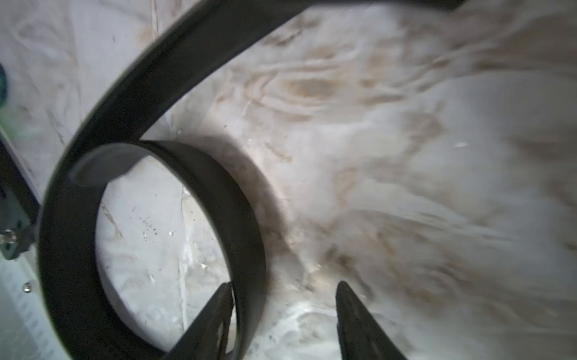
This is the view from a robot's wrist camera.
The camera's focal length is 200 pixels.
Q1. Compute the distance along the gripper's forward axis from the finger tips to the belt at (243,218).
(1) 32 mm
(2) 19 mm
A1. (1)

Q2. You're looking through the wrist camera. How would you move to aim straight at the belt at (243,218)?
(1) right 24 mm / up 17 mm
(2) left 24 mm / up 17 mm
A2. (2)

